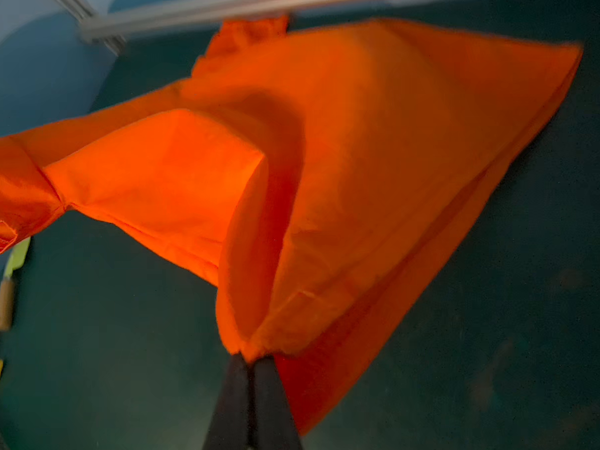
### Less than 130 millimeters between the lens and pixel (497, 286)?
Options: Yes | No
No

### Which is the closer of the two, pixel (6, 17) or pixel (503, 86)?
Options: pixel (503, 86) | pixel (6, 17)
pixel (503, 86)

### Tell me if pixel (129, 71) is beyond 300 millimeters from the camera.
Options: Yes | No
Yes

### For the log: distance between pixel (567, 307) and pixel (497, 286)?
Options: 94 millimeters | 205 millimeters | 43 millimeters | 20 millimeters
43 millimeters

### What is the depth value of pixel (568, 302)?
Options: 302 millimeters | 201 millimeters
302 millimeters

### What is the Euclidean distance between pixel (129, 71) and pixel (503, 86)?
Options: 989 millimeters | 681 millimeters | 469 millimeters | 1436 millimeters
681 millimeters

### Distance of pixel (520, 437) from the lens?
Options: 168 millimeters | 288 millimeters | 98 millimeters | 57 millimeters
288 millimeters

### Could you tell me how far apart pixel (6, 17) and pixel (568, 302) really are?
Options: 923 millimeters | 3751 millimeters | 458 millimeters | 1861 millimeters
923 millimeters

